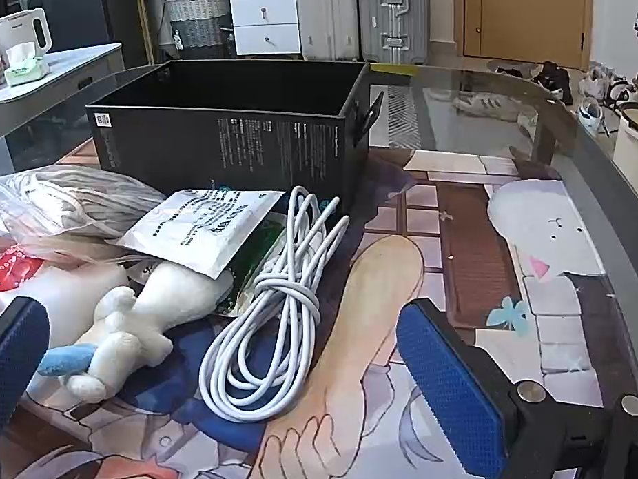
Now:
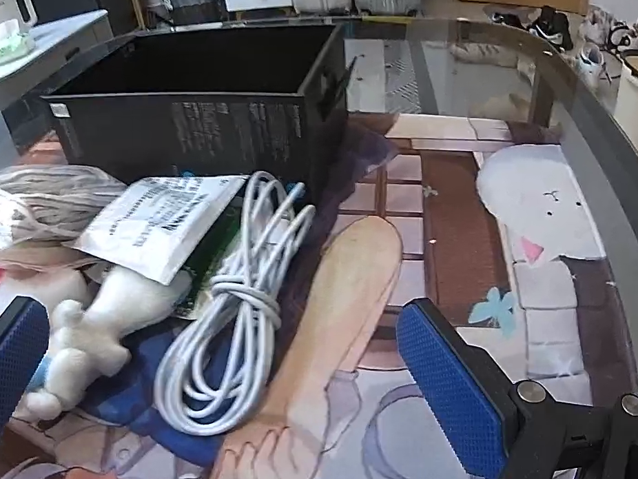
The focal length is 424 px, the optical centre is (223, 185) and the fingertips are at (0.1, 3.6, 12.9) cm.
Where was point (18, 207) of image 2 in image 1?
[69, 199]
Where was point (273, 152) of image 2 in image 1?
[310, 170]
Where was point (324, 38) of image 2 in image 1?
[356, 72]
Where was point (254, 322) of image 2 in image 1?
[298, 314]
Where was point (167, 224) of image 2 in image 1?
[212, 227]
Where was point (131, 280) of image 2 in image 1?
[179, 275]
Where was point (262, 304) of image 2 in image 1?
[305, 299]
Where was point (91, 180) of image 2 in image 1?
[130, 187]
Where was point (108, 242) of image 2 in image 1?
[153, 242]
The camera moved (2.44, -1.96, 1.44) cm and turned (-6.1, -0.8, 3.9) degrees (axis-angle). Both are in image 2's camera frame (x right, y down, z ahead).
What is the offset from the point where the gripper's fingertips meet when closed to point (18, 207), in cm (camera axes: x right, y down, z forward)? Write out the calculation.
Match in image 1: (69, 199)
Lens distortion: too large to triangulate
Depth by eye ≈ 18.3 cm
Right of the camera ≈ -9.7 cm
Down from the camera ≈ 1.1 cm
Offset = (right, down, depth) − fingertips = (-9.7, 1.1, 18.3) − (0.1, 3.6, 12.9) = (-9.8, -2.5, 5.4) cm
Between the fingers? no
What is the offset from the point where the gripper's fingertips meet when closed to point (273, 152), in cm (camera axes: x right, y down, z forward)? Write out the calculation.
Match in image 1: (310, 170)
Lens distortion: small
With the camera's turn undone = (310, 170) rotated by (6.1, 0.8, -3.9) degrees = (314, 118)
Parallax in x = 314 − 273 = 41 px
Pixels from centre = 314 − 223 = 91 px
Depth = (focal length × move right − pixels from centre × move ahead) / parallax = (424 × 2.44 − 91 × 1.44) / 41 = (1034.56 − 131.04) / 41 = 903.52 / 41 = 22.0 cm
Right of the camera = (x − centre x) × depth / focal length = (273 − 223) × 22.0 / 424 = 2.6 cm
Down from the camera = (y − centre y) × depth / focal length = (152 − 185) × 22.0 / 424 = -1.7 cm
Offset = (right, down, depth) − fingertips = (2.6, -1.7, 22.0) − (0.1, 3.6, 12.9) = (2.5, -5.3, 9.1) cm
Between the fingers? no
